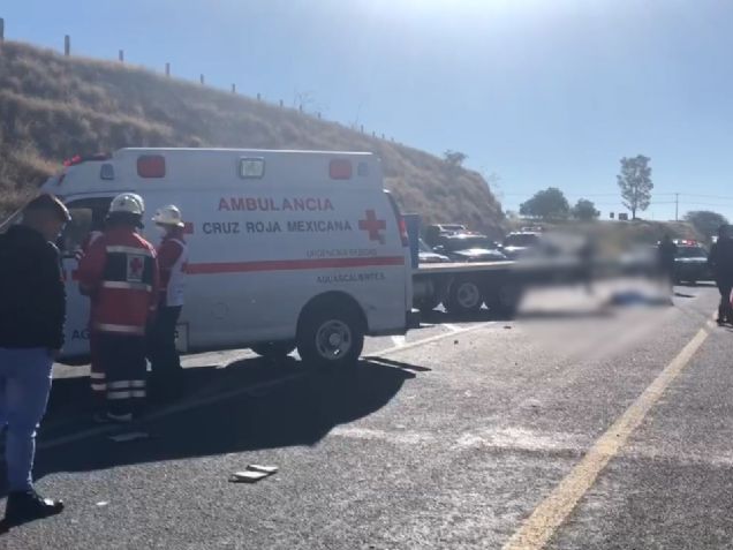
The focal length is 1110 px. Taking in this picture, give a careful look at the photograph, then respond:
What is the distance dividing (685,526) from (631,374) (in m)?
6.23

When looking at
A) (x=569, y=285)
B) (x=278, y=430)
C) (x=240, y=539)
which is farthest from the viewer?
(x=278, y=430)

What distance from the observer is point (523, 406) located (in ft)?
34.4

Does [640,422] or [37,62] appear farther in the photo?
[37,62]

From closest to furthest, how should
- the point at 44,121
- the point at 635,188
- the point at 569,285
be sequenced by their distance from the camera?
1. the point at 569,285
2. the point at 635,188
3. the point at 44,121

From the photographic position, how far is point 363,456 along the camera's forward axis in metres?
8.32

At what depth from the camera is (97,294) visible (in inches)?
354

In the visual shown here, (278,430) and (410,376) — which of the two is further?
(410,376)

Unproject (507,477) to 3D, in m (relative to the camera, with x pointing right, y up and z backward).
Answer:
(0.97, -1.39, -7.66)

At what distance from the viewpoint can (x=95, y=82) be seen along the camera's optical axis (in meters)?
42.2

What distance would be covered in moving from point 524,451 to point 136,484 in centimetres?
296

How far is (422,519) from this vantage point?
662cm

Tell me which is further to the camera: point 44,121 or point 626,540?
point 44,121

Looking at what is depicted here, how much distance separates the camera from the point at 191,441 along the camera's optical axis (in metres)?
8.79

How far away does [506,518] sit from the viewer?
262 inches

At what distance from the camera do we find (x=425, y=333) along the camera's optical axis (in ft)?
56.9

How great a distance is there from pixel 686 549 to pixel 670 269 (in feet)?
8.81

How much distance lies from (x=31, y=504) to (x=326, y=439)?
9.35ft

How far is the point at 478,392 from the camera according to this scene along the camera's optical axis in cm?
1134

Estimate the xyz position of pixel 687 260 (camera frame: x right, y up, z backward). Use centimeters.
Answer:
(161, 8, -560)

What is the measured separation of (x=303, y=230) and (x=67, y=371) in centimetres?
331

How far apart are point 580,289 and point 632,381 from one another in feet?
29.1

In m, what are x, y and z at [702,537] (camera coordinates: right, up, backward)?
(1.90, -1.49, -6.32)
